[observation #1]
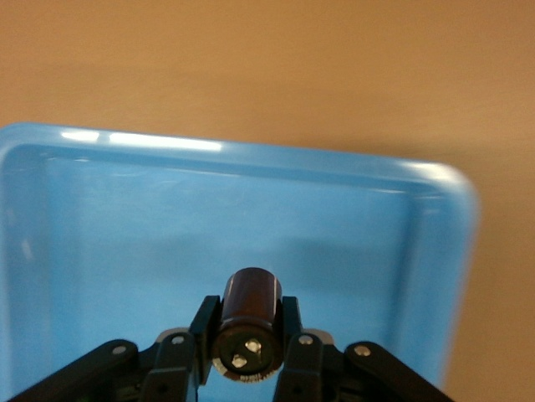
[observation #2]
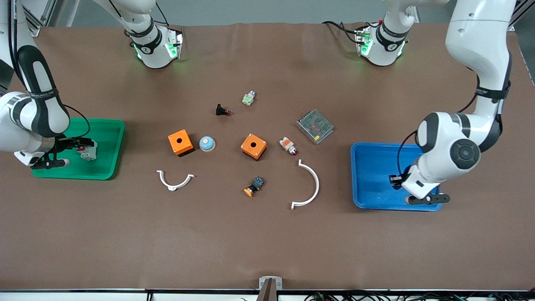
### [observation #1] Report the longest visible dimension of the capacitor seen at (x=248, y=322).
~5.0 cm

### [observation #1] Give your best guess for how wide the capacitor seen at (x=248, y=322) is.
~2.6 cm

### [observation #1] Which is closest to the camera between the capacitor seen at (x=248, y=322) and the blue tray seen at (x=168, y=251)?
The capacitor

